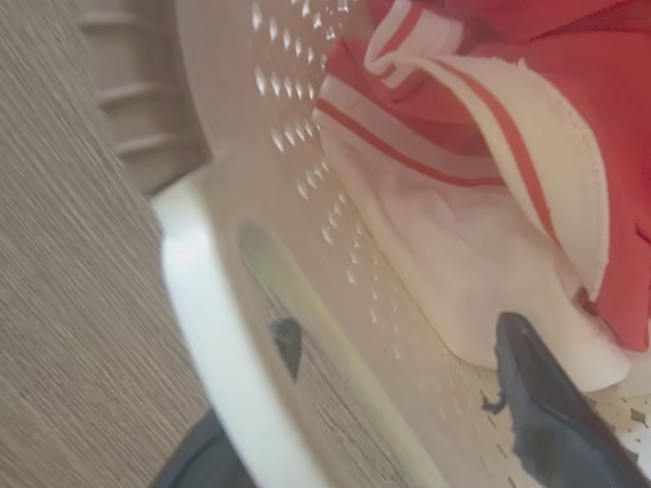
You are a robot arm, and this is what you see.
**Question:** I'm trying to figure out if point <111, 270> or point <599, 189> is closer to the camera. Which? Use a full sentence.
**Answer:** Of point <111, 270> and point <599, 189>, the shallower in depth is point <599, 189>.

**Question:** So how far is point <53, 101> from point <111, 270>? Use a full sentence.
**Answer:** In the real scene, point <53, 101> and point <111, 270> are separated by 0.076 m, point to point.

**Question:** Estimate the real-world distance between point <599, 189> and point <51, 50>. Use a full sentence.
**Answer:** The distance of point <599, 189> from point <51, 50> is about 0.221 m.

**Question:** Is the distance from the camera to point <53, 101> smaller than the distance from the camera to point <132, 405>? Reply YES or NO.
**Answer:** YES

